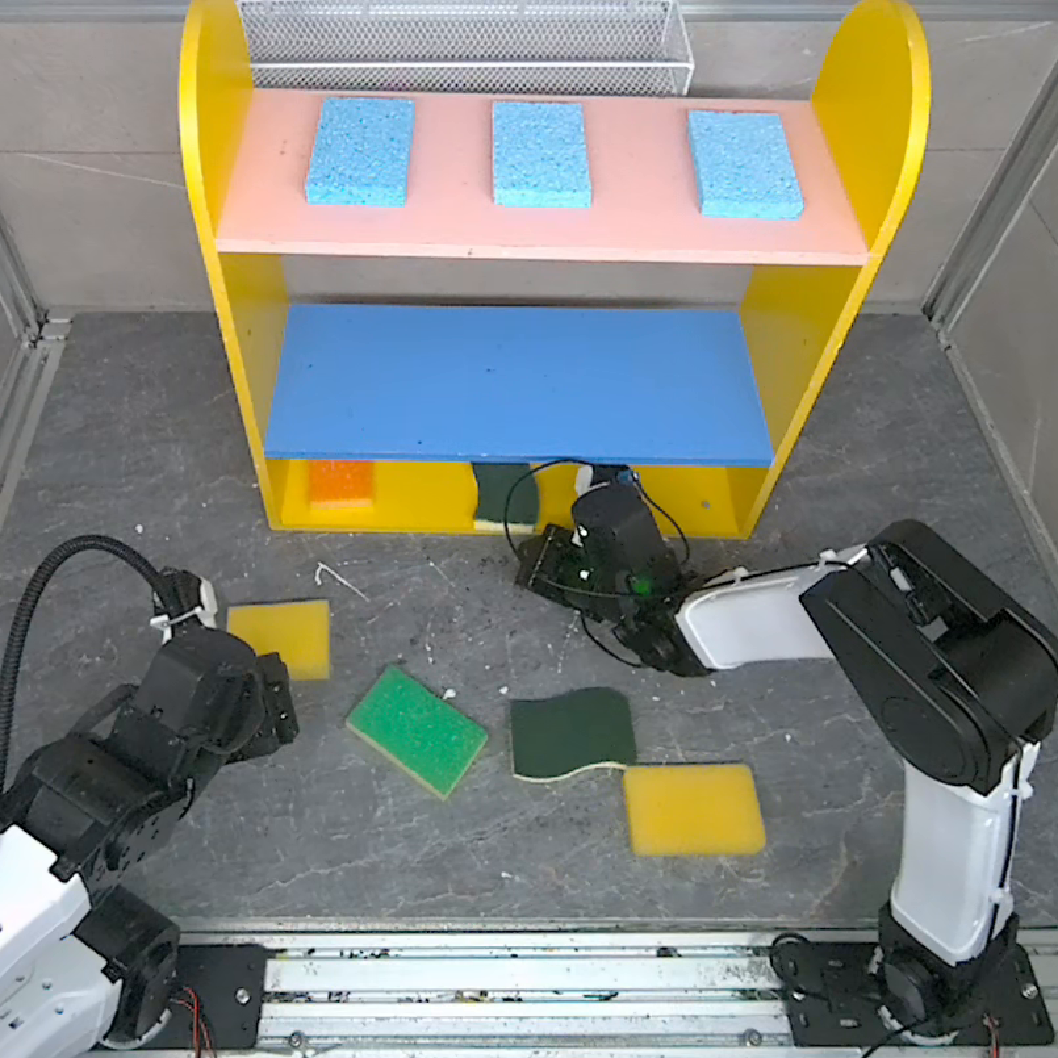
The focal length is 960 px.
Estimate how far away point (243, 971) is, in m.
0.765
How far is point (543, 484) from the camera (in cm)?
104.6
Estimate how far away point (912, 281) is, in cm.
124.7
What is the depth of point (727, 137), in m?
0.777
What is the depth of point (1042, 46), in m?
0.988
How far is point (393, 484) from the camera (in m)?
1.040
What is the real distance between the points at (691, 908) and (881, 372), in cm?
67.8
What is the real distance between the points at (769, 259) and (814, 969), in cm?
56.1
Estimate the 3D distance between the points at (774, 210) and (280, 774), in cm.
64.3
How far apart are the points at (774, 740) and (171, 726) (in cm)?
57.2
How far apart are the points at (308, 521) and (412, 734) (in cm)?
25.7
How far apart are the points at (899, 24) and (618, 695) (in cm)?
61.4
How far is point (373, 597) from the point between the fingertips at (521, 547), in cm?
16.0
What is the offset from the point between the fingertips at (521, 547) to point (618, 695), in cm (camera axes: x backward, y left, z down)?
8.6, -8.5, 12.7
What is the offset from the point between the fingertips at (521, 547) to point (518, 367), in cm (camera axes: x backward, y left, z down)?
1.6, 0.4, -18.7
